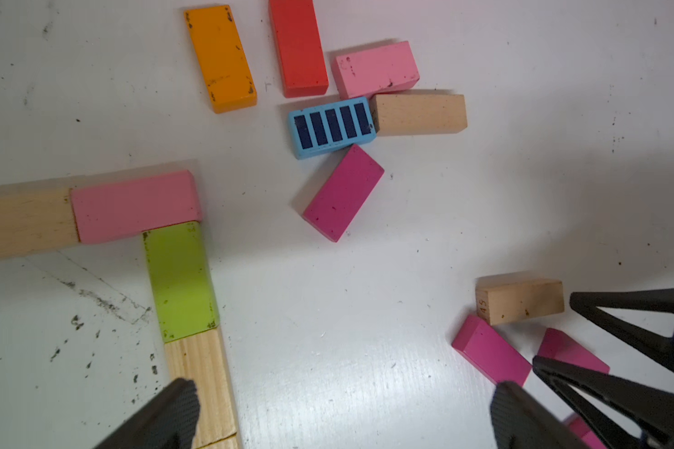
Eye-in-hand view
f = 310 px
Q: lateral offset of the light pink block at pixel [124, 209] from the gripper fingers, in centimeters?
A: 12.3 cm to the left
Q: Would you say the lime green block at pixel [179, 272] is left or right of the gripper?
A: Left
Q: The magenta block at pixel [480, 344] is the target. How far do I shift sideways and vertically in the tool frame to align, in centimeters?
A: 9.8 cm to the right; 8.8 cm down
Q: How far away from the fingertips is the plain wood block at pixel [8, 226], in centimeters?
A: 19.0 cm
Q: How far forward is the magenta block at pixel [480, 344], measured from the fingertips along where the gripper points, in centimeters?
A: 10.0 cm
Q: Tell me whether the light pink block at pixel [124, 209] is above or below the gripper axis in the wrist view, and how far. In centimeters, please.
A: 1.8 cm up
